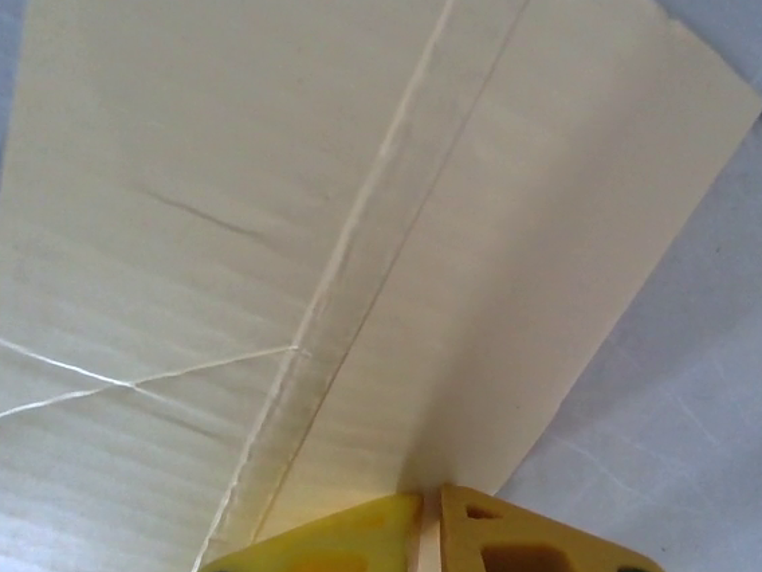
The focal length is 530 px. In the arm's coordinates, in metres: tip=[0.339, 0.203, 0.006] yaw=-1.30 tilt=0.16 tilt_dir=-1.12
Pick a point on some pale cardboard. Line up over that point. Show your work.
Pale cardboard: pixel (322, 242)
Going straight down, the gripper lands at: (422, 516)
Error right in the image ~ -0.012 m
Error up in the image ~ 0.052 m
Image right, in the arm's axes = (cos(yaw), sin(yaw)) = (cos(-1.30), sin(-1.30)) = (0.267, -0.964)
Image up, in the arm's axes = (-sin(yaw), cos(yaw)) = (0.964, 0.267)
Move = error right * image right + error up * image up = -0.012 * (0.267, -0.964) + 0.052 * (0.964, 0.267) = (0.047, 0.025) m
New position = tip + move = (0.339, 0.203) + (0.047, 0.025) = (0.386, 0.228) m
Distance to move = sqrt(0.047**2 + 0.025**2) = 0.053 m
Already lined up (within 0.02 m)? 0.053 >= 0.02, so no
